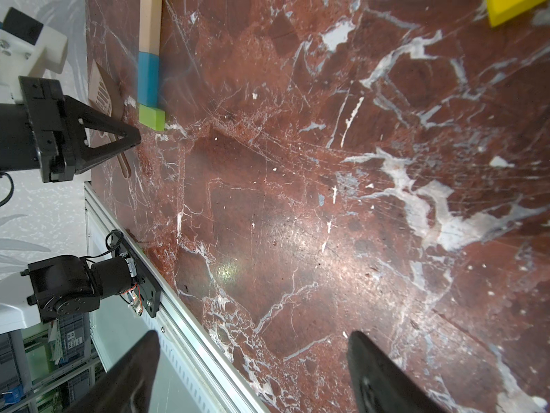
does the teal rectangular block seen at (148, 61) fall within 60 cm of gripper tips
yes

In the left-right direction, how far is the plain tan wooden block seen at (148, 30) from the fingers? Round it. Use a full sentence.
The off-center distance of the plain tan wooden block seen at (148, 30) from the gripper centerline is 13 cm left.

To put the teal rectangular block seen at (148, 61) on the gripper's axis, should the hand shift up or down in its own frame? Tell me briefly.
It's up in the gripper's frame.

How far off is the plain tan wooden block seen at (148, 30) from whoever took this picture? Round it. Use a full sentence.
The camera's distance to the plain tan wooden block seen at (148, 30) comes out to 29 cm.

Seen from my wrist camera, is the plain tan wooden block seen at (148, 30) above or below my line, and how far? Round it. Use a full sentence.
In the end effector frame, the vertical misalignment between the approach axis and the plain tan wooden block seen at (148, 30) is 14 cm up.

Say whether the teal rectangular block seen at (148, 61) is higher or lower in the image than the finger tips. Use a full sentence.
In the image, the teal rectangular block seen at (148, 61) appears higher than the finger tips.

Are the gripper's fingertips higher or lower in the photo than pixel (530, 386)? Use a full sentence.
The gripper's fingertips are higher in the photo.

